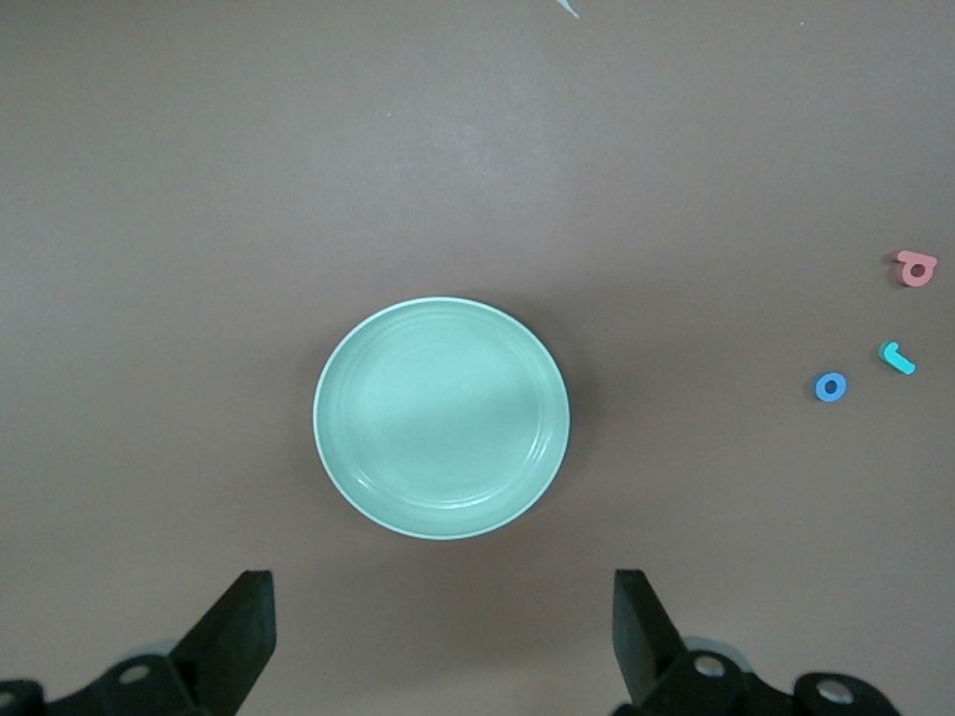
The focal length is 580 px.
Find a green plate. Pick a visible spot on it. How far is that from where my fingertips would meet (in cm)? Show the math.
Where the fingertips would meet: at (445, 583), depth ≈ 16.4 cm
Green plate: at (442, 410), depth ≈ 46.9 cm
Ahead = object depth - fingertip depth = 46.9 - 16.4 = 30.5 cm
Right of the fingertips ≈ -2.2 cm
Down from the fingertips ≈ -2.5 cm
Straight-line distance = sqrt(ahead^2 + right^2 + down^2) = sqrt(30.5^2 + (-2.2)^2 + (-2.5)^2) = 30.7 cm
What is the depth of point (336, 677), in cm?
53.0
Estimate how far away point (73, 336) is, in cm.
45.2
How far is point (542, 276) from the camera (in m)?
0.450
